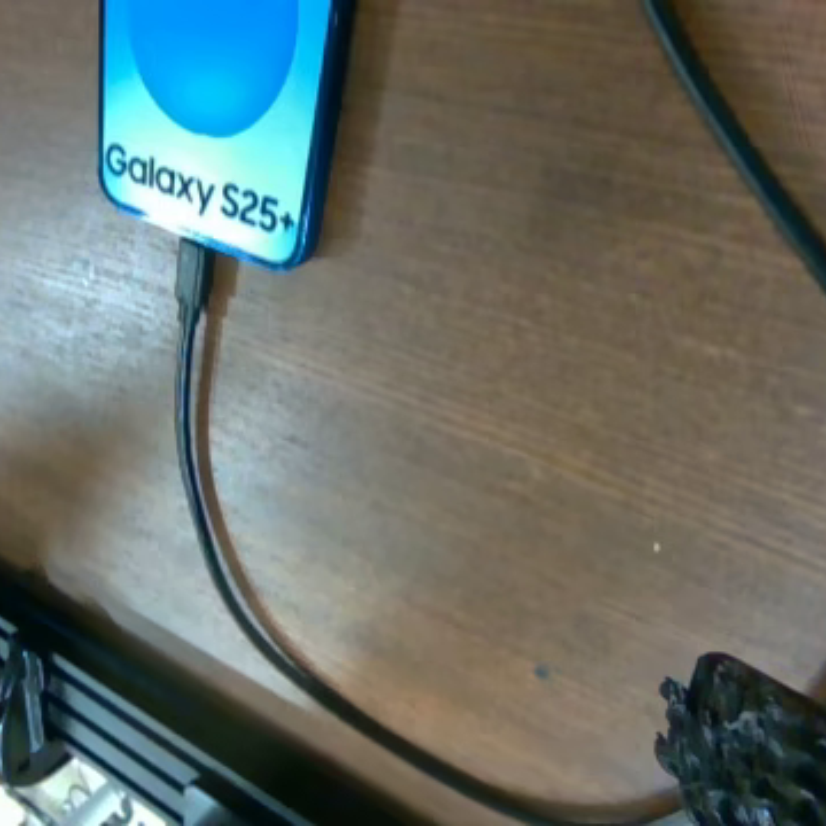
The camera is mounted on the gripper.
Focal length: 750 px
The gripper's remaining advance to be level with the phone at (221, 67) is 128 mm.
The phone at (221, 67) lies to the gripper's left.
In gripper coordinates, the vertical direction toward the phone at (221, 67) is up.
